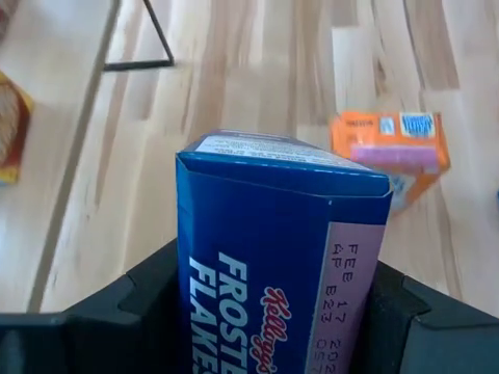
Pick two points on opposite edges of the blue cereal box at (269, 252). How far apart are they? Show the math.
Real size ~ 4.0 cm
Edges: (178, 252), (378, 252)
Apparent size = 378 - 178 = 200 px
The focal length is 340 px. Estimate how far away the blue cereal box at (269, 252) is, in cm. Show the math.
Depth = focal length * real size / apparent size = 340 * 4.0 / 200 = 6.8 cm
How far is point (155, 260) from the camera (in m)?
0.082
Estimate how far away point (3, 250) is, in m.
0.217
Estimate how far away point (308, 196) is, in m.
0.062
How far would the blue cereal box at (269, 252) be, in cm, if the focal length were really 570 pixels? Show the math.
Depth = focal length * real size / apparent size = 570 * 4.0 / 200 = 11.4 cm
